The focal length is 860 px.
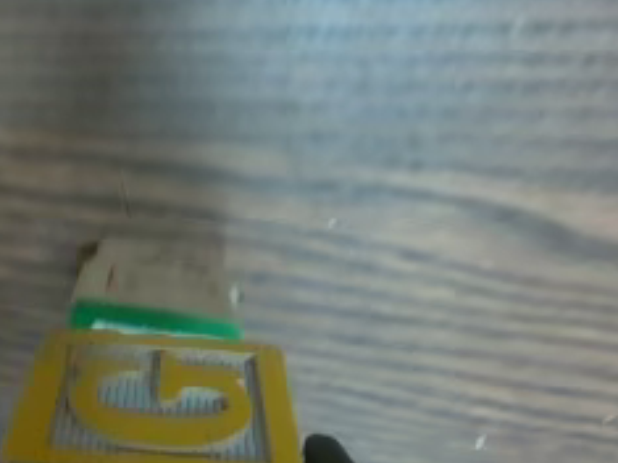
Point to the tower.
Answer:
(151, 272)

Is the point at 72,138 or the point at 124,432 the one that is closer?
the point at 124,432

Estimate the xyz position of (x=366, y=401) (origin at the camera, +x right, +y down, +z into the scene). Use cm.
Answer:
(1.3, 4.0, 21.4)

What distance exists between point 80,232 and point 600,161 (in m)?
0.121

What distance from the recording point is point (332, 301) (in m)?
0.208

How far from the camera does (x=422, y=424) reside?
218mm

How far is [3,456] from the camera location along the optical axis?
0.080 metres

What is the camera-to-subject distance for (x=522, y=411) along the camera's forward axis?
0.725 feet

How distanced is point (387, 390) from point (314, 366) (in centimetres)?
1.9

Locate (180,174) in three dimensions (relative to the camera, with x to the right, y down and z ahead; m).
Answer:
(-0.030, -0.013, 0.197)

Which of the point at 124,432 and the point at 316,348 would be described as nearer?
the point at 124,432

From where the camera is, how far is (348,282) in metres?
0.208

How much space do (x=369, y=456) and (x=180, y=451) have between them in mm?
138

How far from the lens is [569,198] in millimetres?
213

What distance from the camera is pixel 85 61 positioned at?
0.618ft

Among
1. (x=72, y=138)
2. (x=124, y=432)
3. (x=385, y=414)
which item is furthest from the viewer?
(x=385, y=414)

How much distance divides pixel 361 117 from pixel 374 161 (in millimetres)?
11

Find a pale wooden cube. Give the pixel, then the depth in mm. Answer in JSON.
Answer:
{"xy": [159, 422], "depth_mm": 89}

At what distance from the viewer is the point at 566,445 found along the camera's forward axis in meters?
0.225
